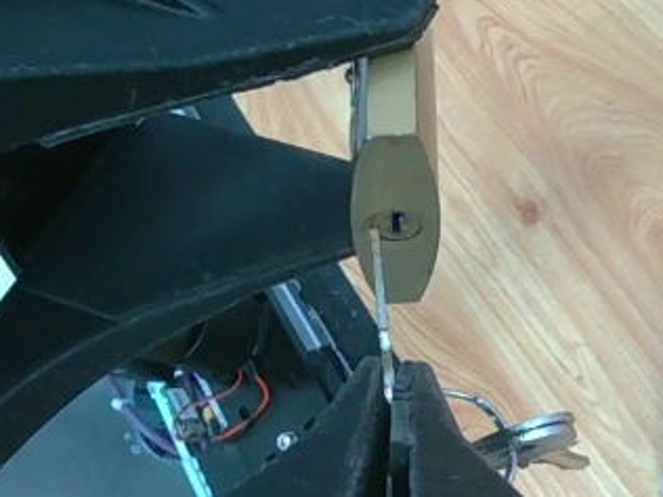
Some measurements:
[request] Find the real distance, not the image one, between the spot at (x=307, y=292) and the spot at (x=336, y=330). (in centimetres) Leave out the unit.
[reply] 3.7
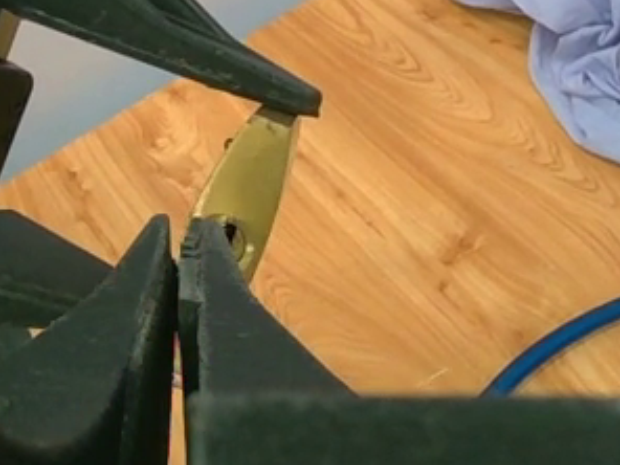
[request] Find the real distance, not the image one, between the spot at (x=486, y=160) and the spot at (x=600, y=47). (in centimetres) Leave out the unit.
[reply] 11.4
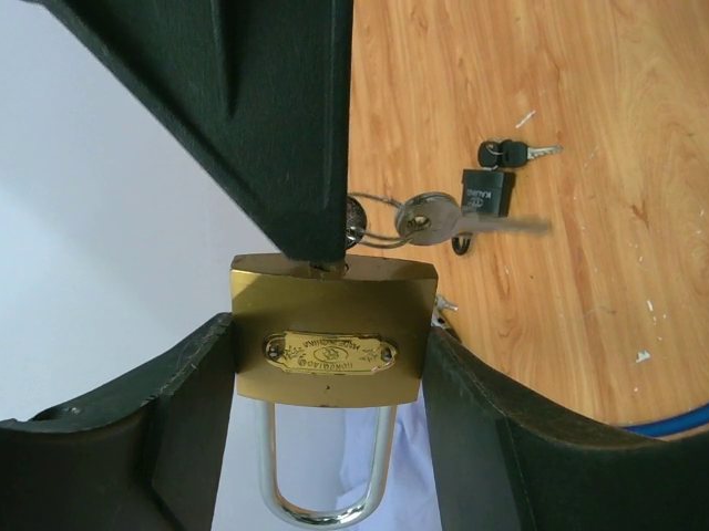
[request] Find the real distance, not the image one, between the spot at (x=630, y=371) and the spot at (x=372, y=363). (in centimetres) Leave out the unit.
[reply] 35.4
